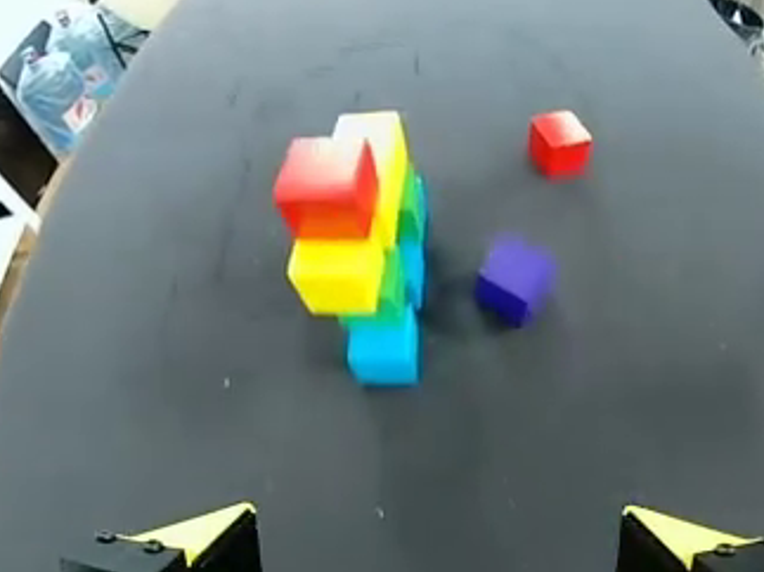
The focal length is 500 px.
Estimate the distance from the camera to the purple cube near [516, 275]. About 0.248 m
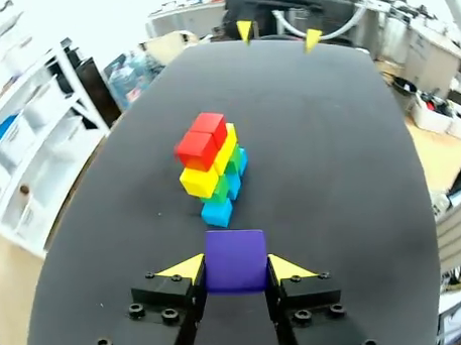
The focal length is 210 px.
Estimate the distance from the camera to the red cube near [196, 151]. About 0.206 m
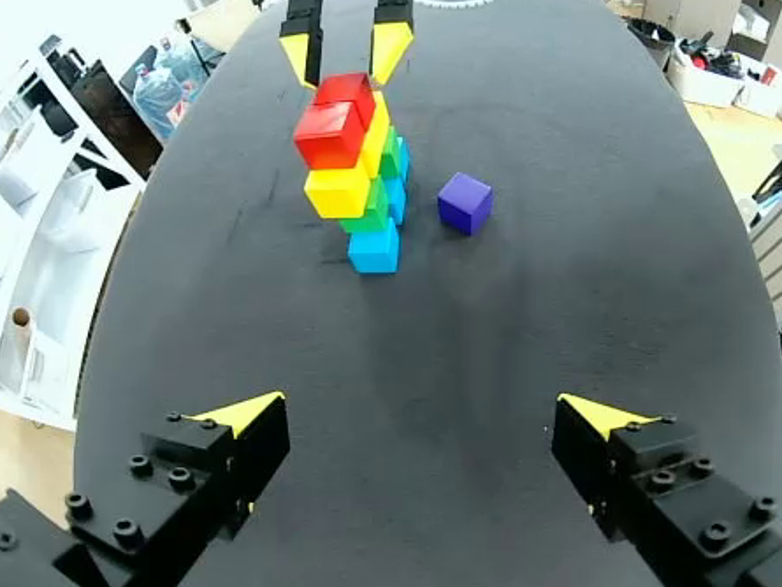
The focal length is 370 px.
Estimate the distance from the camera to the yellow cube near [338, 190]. About 0.209 m
